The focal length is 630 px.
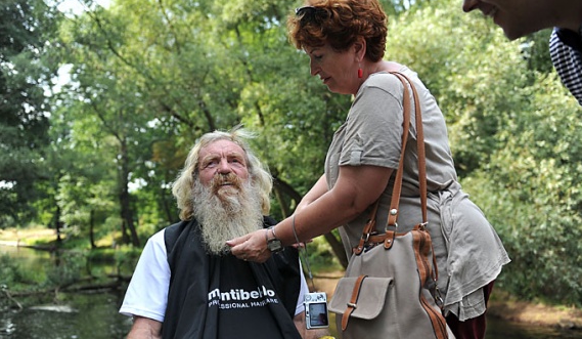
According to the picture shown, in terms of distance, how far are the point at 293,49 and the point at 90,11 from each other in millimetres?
5672

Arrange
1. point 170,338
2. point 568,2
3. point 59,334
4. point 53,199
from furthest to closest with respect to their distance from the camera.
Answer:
point 53,199, point 59,334, point 170,338, point 568,2

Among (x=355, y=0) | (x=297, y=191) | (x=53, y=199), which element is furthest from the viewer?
(x=53, y=199)

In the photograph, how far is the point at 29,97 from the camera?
1546 centimetres

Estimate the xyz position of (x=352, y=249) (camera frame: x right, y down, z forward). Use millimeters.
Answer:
(191, 248, 1953)

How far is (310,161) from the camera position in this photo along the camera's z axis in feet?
45.2

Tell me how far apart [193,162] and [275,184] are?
1149 cm

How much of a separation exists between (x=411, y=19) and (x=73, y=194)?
26.6 metres

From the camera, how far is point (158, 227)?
103 feet

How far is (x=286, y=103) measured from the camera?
1400cm

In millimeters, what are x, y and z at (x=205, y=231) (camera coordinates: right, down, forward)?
(-374, 271, 2731)

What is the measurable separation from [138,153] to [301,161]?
16.0m

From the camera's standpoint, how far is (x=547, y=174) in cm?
1076

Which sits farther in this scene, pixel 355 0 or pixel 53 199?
pixel 53 199

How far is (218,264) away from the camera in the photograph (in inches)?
105

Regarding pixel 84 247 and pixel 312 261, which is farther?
pixel 84 247

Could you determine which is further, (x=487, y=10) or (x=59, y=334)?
(x=59, y=334)

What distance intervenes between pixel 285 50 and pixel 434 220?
43.6ft

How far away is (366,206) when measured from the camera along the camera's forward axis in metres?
1.85

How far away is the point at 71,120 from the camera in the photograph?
2232 centimetres

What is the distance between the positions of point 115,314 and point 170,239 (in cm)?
1232

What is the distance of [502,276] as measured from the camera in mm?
11411

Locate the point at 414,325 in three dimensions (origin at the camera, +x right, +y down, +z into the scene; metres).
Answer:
(0.33, 0.42, 1.70)
